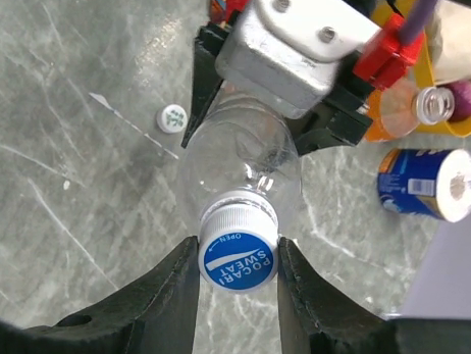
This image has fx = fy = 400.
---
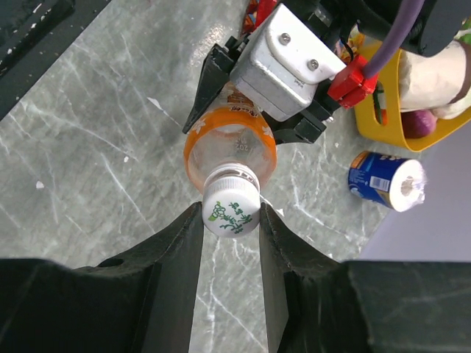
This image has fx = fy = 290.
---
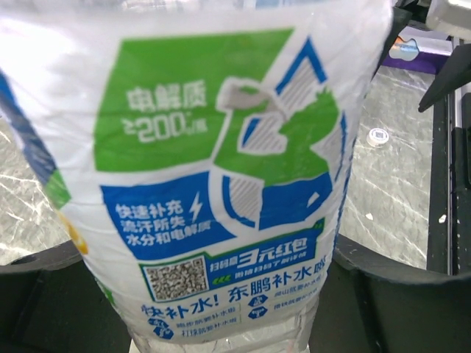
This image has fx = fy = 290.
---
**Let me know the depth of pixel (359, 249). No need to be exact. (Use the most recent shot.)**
The depth is 0.09 m.

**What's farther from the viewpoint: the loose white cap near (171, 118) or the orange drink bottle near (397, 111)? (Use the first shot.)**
It would be the loose white cap.

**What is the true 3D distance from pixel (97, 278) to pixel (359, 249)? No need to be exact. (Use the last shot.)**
~0.08 m

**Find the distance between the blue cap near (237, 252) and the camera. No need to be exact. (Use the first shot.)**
Depth: 0.13 m.

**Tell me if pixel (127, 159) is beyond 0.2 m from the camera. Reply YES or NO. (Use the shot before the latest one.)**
YES

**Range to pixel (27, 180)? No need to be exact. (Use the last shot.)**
Close to 0.43 m.

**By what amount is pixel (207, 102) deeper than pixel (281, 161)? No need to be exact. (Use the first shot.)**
Pixel (207, 102) sits 0.07 m further back.

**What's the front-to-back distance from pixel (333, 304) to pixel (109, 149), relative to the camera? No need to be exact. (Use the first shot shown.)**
0.32 m behind.

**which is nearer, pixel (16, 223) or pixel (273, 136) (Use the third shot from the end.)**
I'd say pixel (273, 136).

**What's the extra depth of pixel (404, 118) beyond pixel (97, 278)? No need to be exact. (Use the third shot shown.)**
Looks like 0.44 m.

